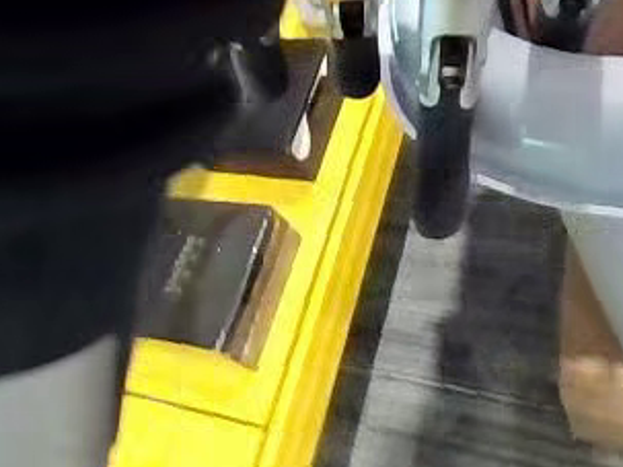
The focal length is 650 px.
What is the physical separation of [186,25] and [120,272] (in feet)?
0.080

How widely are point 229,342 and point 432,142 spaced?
0.282 metres

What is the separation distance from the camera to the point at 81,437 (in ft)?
0.223

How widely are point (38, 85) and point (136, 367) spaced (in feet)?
1.356

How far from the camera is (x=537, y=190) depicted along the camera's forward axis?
0.502 ft

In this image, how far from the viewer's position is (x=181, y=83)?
0.060 metres

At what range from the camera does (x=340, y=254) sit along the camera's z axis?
44.3cm

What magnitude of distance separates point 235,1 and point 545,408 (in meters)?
0.555

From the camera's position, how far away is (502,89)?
0.145 m

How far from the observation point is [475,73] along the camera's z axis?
5.42 inches

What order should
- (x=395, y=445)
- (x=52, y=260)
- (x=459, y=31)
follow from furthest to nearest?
(x=395, y=445) > (x=459, y=31) > (x=52, y=260)

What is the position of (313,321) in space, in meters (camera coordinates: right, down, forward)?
(0.002, 0.056, 0.423)

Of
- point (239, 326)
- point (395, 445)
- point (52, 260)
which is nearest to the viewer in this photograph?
point (52, 260)

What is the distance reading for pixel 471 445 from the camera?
563mm

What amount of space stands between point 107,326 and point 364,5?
0.358ft

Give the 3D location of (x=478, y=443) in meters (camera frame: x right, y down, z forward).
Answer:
(0.141, 0.176, 0.562)

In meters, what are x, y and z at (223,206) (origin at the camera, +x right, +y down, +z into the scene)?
(-0.058, -0.018, 0.435)

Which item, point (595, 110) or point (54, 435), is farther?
point (595, 110)

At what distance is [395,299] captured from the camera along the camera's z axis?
64.3 centimetres

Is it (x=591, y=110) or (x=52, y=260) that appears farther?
(x=591, y=110)

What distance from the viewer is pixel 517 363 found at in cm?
57.1

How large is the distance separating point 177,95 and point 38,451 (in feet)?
0.117

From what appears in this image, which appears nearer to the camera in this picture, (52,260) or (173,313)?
(52,260)
